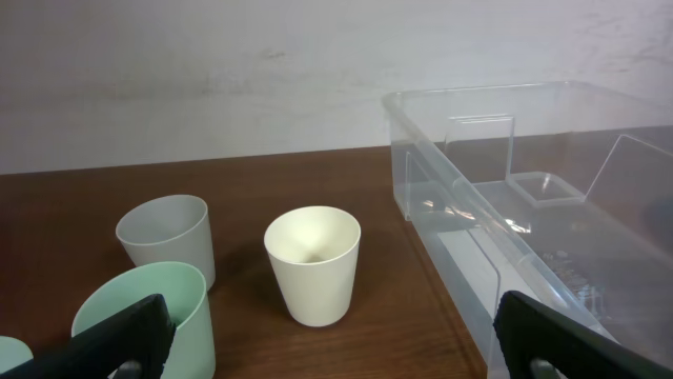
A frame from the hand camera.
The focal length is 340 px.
[INFO] the spot at column 586, row 91 depth estimate: 16.7 inches
[INFO] 3D dist the spot at column 64, row 160 to the spot at column 529, row 258: 28.5 inches
[INFO] depth reading for the spot at column 446, row 304: 12.3 inches
[INFO] depth at the spot at column 77, row 183: 21.8 inches
